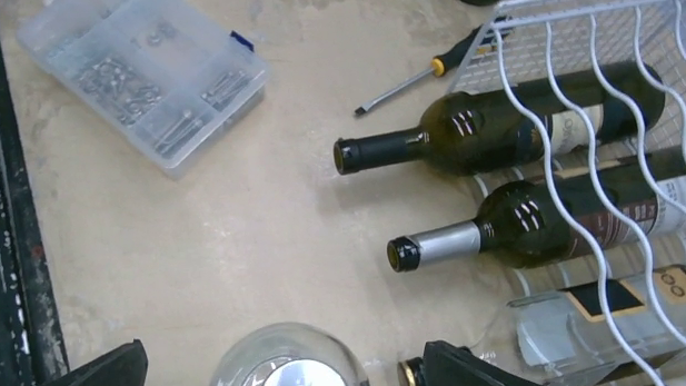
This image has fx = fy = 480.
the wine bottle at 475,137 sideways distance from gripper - 15.7 cm right
